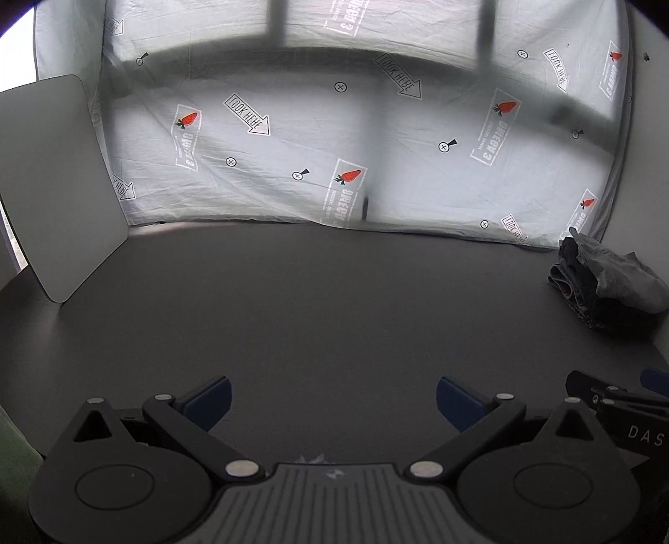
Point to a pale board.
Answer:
[54, 183]

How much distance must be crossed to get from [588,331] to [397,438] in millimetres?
600

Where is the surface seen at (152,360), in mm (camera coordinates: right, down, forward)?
(-305, 92, 464)

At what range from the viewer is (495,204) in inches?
33.40

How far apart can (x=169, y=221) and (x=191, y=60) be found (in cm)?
50.8

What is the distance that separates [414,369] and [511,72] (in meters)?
0.80

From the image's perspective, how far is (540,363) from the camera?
0.51 metres

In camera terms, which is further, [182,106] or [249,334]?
[182,106]

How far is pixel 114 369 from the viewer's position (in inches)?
17.20

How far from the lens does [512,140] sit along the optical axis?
68.1 centimetres

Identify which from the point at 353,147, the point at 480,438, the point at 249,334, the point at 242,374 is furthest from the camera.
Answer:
the point at 353,147

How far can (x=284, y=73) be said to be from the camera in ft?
2.04

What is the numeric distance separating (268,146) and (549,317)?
838mm

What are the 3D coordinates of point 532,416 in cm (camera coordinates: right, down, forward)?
(6.4, 3.5, 8.1)

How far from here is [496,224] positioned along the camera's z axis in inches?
35.84

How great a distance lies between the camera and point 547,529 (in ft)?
0.12

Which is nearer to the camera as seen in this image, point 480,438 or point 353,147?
point 480,438

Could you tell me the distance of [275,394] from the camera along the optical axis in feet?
1.42
